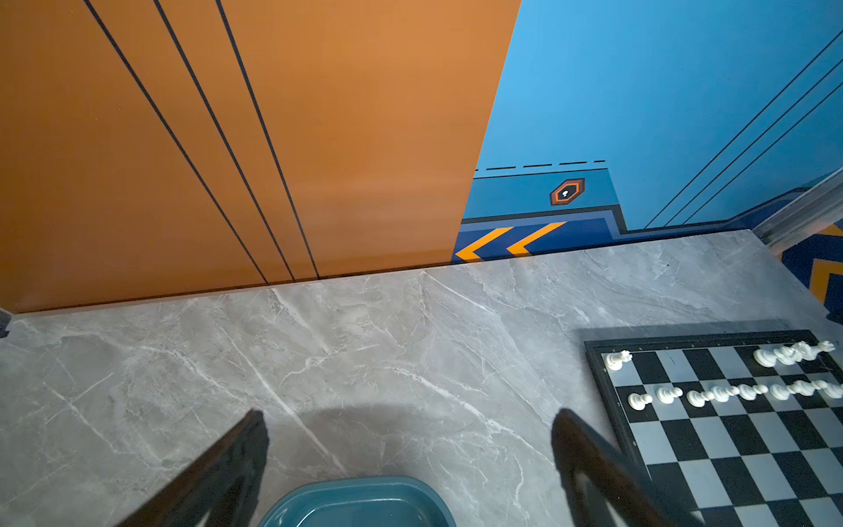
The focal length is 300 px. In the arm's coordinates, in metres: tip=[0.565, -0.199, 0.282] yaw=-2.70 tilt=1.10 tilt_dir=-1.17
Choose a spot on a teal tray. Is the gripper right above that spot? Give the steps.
Teal tray: at (393, 500)
Going straight down, the gripper lands at: (390, 472)
Gap right in the image ≈ 0.003 m
Gap up in the image ≈ -0.021 m
Image right, in the arm's axes = (cos(yaw), sin(yaw)) = (cos(-2.70), sin(-2.70)) = (-0.904, -0.427)
Image up, in the arm's axes = (-sin(yaw), cos(yaw)) = (0.427, -0.904)
Move = gap right * image right + gap up * image up = 0.003 * (-0.904, -0.427) + (-0.021) * (0.427, -0.904) = (-0.012, 0.018) m
Goal = tip + move = (0.565, -0.199) + (-0.012, 0.018) = (0.553, -0.181) m
Length of the move = sqrt((-0.012)^2 + 0.018^2) = 0.022 m
Lined up (within 0.02 m)? 0.022 >= 0.02, so no
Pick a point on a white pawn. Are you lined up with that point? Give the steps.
White pawn: at (639, 401)
Going straight down, the gripper lands at: (390, 472)
Gap right in the image ≈ 0.273 m
Gap up in the image ≈ 0.057 m
Image right, in the arm's axes = (cos(yaw), sin(yaw)) = (cos(-2.70), sin(-2.70)) = (-0.904, -0.427)
Image up, in the arm's axes = (-sin(yaw), cos(yaw)) = (0.427, -0.904)
Move = gap right * image right + gap up * image up = 0.273 * (-0.904, -0.427) + 0.057 * (0.427, -0.904) = (-0.222, -0.168) m
Goal = tip + move = (0.565, -0.199) + (-0.222, -0.168) = (0.343, -0.367) m
Length of the move = sqrt((-0.222)^2 + (-0.168)^2) = 0.278 m
Lined up (within 0.02 m)? 0.278 >= 0.02, so no
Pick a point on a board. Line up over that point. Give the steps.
Board: at (744, 460)
Going straight down, the gripper lands at: (390, 472)
Gap right in the image ≈ 0.370 m
Gap up in the image ≈ 0.006 m
Image right, in the arm's axes = (cos(yaw), sin(yaw)) = (cos(-2.70), sin(-2.70)) = (-0.904, -0.427)
Image up, in the arm's axes = (-sin(yaw), cos(yaw)) = (0.427, -0.904)
Move = gap right * image right + gap up * image up = 0.370 * (-0.904, -0.427) + 0.006 * (0.427, -0.904) = (-0.332, -0.163) m
Goal = tip + move = (0.565, -0.199) + (-0.332, -0.163) = (0.233, -0.362) m
Length of the move = sqrt((-0.332)^2 + (-0.163)^2) = 0.370 m
Lined up to begin with (within 0.02 m)? 0.370 >= 0.02, so no
